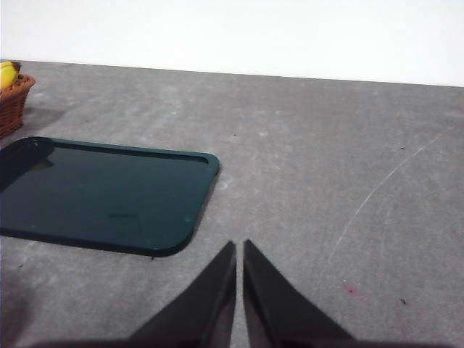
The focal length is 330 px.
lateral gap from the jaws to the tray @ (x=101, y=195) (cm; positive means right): -13.9
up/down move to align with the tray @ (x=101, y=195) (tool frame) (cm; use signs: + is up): -7.0
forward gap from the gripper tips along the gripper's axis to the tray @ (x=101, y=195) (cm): 19.9
